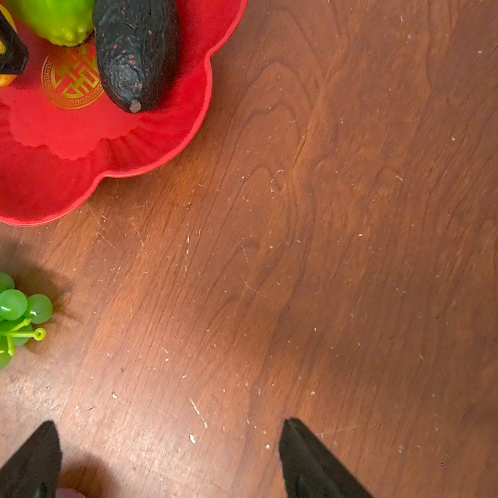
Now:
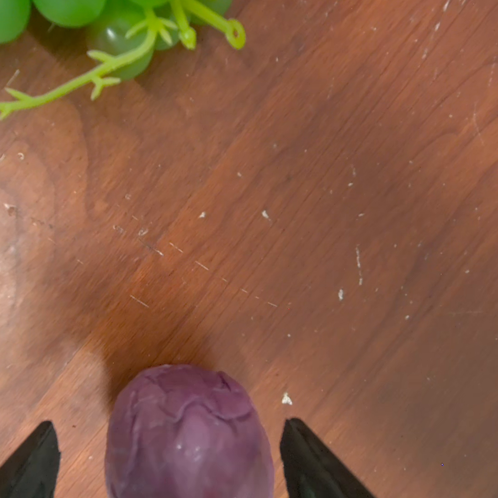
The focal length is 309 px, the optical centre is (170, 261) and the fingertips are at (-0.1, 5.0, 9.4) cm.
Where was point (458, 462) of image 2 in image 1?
out of view
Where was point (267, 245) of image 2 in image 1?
[122, 415]
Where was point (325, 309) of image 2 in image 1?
[185, 452]
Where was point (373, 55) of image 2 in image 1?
[151, 285]
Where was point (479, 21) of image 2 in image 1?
[217, 233]
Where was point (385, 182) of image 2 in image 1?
[193, 349]
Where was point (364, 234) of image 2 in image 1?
[192, 388]
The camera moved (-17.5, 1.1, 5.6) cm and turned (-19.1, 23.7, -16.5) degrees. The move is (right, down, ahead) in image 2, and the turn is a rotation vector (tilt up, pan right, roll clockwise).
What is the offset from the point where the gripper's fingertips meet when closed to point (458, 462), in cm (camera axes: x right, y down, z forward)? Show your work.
In image 1: out of view, so can't triangulate
Estimated depth ~ 20.1 cm
Right of the camera ~ 18.8 cm
Down from the camera ~ 12.3 cm
Offset = (right, down, depth) - fingertips = (18.8, 12.3, 20.1) - (-0.1, 5.0, 9.4) = (18.9, 7.3, 10.7) cm
Between the fingers? no
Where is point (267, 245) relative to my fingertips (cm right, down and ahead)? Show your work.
In image 1: (122, 415)
Lens distortion: small
Without the rotation = (122, 415) rotated by (19.1, -23.7, 16.5) degrees = (-47, 277)
Disparity in x = -47 - 267 = -314 px
Pixels from centre = -47 - 170 = -217 px
Depth = (focal length * move right - pixels from centre * move ahead) / disparity = (309 * (-17.5) - (-217) * 5.6) / (-314) = (-5407.5 - (-1215.2)) / (-314) = -4192.3 / (-314) = 13.4 cm
Right of the camera = (x - centre x) * depth / focal length = (267 - 170) * 13.4 / 309 = 4.2 cm
Down from the camera = (y - centre y) * depth / focal length = (245 - 261) * 13.4 / 309 = -0.7 cm
Offset = (right, down, depth) - fingertips = (4.2, -0.7, 13.4) - (-0.1, 5.0, 9.4) = (4.3, -5.7, 4.0) cm
Between the fingers? no
